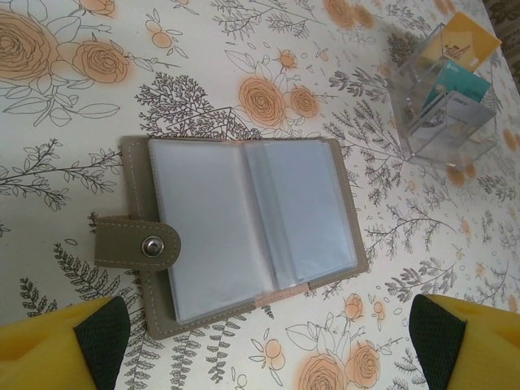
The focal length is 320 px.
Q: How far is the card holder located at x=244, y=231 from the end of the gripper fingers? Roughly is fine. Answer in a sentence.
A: Right now, the card holder located at x=244, y=231 is 9 centimeters from the gripper tips.
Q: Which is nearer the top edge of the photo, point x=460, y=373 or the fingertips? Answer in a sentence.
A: The fingertips are closer to the top edge than point x=460, y=373.
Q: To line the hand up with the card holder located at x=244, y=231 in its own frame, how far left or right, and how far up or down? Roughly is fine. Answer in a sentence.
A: The alignment correction needed for the card holder located at x=244, y=231 in the tool frame is 1 centimeter left and 3 centimeters down.
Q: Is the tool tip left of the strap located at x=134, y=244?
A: no
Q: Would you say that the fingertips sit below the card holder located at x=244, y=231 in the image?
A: Yes.
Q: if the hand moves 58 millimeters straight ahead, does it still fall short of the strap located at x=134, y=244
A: no
